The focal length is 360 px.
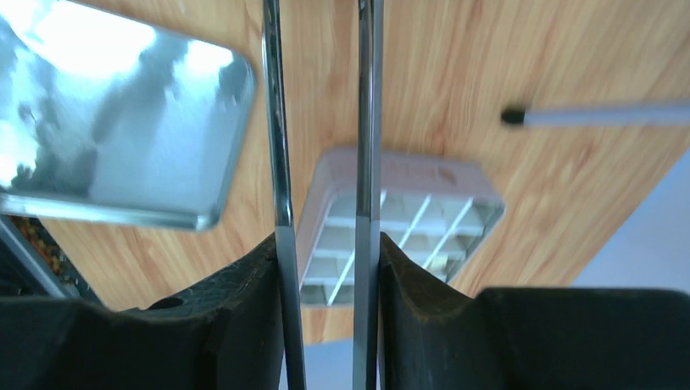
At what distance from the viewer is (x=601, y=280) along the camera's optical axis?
1.909 ft

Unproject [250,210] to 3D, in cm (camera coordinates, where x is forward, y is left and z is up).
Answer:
(36.5, 9.5, -1.6)

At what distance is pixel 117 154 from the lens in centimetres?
29.1

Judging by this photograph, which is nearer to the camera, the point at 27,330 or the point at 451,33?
the point at 27,330

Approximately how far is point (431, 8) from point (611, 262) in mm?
522

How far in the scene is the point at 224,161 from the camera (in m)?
0.315

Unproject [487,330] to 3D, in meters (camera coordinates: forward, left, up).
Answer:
(0.032, -0.013, -0.012)

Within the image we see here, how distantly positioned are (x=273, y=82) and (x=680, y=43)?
40.7cm

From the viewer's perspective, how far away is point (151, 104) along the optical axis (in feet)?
0.876

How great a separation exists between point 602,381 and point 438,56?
29.4cm

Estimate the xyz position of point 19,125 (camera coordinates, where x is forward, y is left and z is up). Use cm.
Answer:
(25.9, 23.4, 5.0)

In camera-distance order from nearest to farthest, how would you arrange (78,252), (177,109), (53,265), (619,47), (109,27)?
1. (109,27)
2. (177,109)
3. (619,47)
4. (78,252)
5. (53,265)

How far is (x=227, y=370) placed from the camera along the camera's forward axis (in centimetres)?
6.7

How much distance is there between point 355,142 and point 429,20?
117 millimetres

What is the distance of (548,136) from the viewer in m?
0.374

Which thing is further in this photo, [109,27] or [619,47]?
[619,47]

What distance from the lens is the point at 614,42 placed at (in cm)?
31.1

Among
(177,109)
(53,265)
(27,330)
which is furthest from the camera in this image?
(53,265)

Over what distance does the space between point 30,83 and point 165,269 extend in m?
0.223

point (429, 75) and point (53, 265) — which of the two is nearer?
point (429, 75)

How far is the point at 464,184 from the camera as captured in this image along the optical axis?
1.133 ft

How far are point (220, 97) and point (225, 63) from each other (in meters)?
0.028

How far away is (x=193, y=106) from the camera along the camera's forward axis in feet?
0.901
